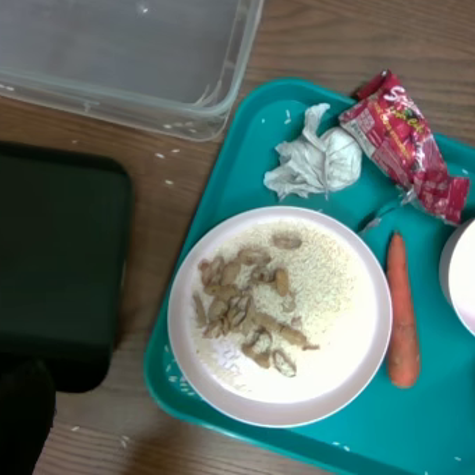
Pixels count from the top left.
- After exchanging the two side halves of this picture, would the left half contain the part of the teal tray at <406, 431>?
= yes
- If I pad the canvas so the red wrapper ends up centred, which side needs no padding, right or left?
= left
